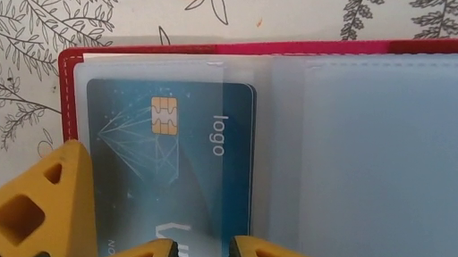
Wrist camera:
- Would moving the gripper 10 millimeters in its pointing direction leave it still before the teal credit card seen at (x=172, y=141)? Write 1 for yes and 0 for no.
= 1
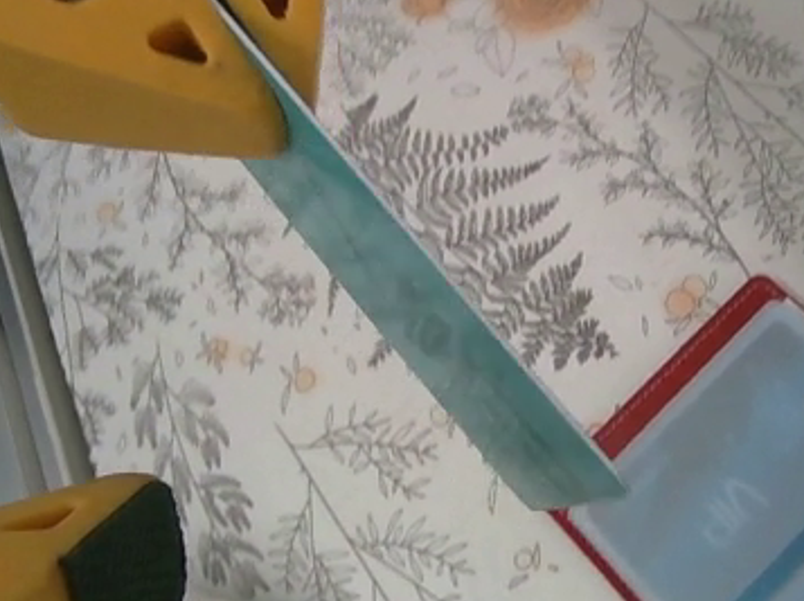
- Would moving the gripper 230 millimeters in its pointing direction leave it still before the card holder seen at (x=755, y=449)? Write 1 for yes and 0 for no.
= 0
